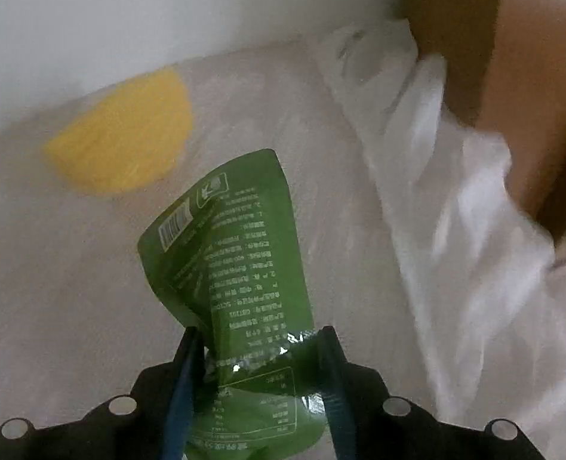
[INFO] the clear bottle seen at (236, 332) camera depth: Clear bottle not found.
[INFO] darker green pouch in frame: Yes.
